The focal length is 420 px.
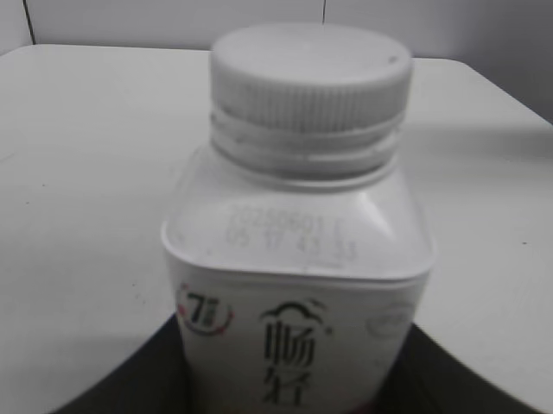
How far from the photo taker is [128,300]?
192mm

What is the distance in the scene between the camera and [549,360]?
0.17 metres

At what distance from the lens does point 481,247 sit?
0.757 ft

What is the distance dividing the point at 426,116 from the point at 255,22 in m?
0.26

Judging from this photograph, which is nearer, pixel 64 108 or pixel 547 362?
pixel 547 362

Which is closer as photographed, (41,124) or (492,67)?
(41,124)

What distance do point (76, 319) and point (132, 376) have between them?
0.12 metres

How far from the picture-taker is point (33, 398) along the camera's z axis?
14.9 cm

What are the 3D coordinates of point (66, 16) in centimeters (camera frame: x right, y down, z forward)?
(-27.3, -23.0, 56.0)

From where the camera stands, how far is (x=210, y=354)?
80 millimetres

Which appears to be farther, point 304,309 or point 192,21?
point 192,21

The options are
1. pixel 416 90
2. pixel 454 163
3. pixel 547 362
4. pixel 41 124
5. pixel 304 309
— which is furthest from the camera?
pixel 416 90

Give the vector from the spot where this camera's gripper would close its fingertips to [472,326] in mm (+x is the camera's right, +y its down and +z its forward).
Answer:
(81, 22, 64)

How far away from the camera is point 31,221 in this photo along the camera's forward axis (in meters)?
0.24

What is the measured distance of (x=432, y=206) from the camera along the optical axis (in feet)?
0.87

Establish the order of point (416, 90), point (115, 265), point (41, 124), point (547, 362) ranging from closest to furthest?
point (547, 362) < point (115, 265) < point (41, 124) < point (416, 90)

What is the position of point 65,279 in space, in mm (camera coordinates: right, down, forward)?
(-99, 41, 202)

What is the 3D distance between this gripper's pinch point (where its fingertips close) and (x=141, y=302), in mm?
96

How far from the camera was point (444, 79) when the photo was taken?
490 mm

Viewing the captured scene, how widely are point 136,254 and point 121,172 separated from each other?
0.09 m

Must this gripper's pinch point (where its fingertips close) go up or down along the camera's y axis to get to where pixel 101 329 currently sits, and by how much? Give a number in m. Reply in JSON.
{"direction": "down", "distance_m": 0.021}

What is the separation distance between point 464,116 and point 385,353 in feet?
1.19

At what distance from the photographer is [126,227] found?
0.24 metres

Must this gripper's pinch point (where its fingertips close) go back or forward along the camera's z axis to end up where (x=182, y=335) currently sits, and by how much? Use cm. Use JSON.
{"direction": "back", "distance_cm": 3.4}

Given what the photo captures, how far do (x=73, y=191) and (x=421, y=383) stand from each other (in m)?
0.25

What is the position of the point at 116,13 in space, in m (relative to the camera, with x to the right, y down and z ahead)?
(-0.205, -0.230, 0.549)

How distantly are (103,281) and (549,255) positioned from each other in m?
0.23
